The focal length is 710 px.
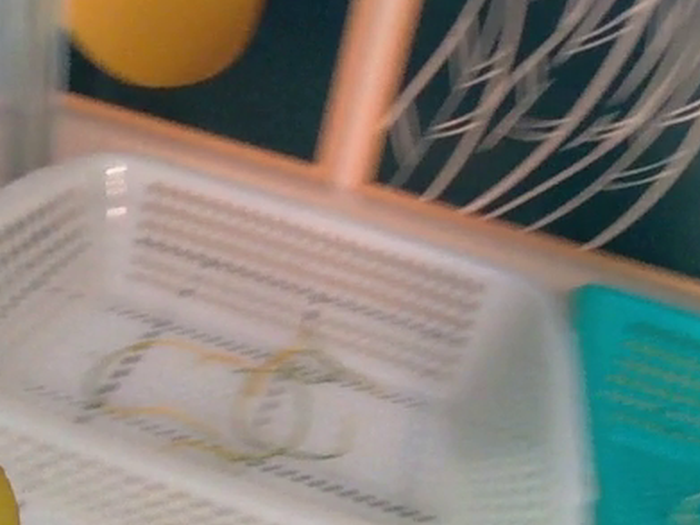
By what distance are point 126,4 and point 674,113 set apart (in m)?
0.41

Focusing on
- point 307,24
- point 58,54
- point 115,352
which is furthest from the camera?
point 58,54

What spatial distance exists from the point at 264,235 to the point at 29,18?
239 millimetres

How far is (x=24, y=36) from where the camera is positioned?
0.52 m

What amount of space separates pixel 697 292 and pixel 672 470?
0.438 feet

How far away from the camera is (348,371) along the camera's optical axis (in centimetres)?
51.3

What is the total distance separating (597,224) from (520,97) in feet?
0.38

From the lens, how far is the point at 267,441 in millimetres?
439

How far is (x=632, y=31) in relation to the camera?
1.533 ft

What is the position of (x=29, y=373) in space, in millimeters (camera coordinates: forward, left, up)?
(438, 197, -68)

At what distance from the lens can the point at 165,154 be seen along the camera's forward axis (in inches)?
22.49

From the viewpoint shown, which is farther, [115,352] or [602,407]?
[602,407]

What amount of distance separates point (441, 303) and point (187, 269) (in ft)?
0.62

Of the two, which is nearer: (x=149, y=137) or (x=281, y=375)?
(x=281, y=375)

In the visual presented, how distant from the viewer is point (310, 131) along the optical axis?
543 mm

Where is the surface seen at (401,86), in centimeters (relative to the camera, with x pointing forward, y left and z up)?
(51.4, -3.8, 12.8)

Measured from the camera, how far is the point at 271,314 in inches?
20.62

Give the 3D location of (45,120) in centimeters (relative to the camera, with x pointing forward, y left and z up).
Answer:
(56.9, 24.6, 11.4)

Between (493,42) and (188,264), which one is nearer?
(493,42)

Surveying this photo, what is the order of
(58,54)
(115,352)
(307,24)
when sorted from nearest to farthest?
1. (115,352)
2. (307,24)
3. (58,54)

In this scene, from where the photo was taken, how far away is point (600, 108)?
1.618 ft

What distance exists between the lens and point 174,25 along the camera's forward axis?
526mm

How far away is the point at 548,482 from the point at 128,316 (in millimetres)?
315
